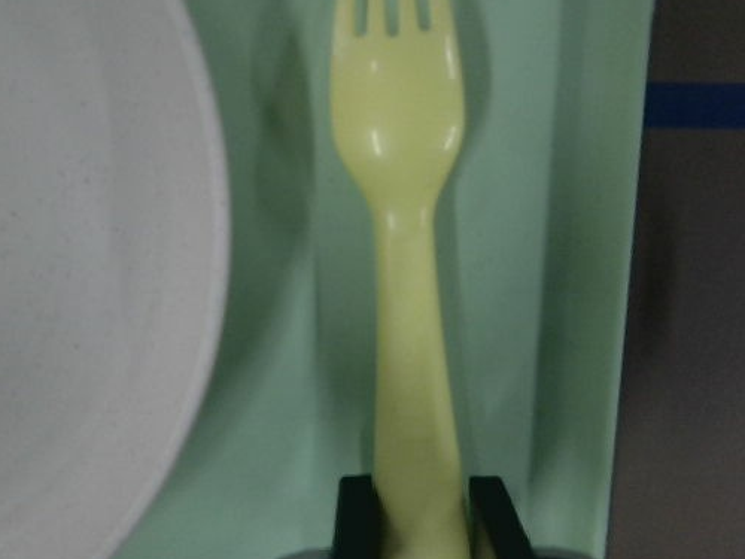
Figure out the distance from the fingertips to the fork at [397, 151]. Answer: 0.085 metres away.
